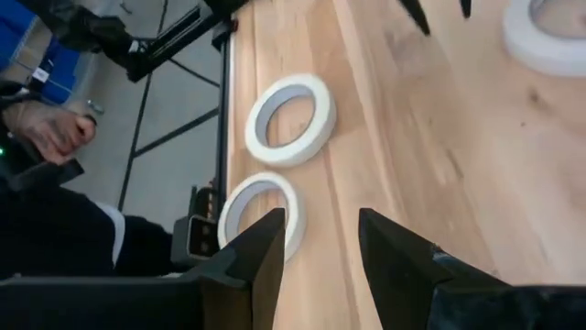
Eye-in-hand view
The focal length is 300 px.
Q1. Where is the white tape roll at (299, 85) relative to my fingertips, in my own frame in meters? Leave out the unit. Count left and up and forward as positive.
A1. 0.003, 0.022, 0.260

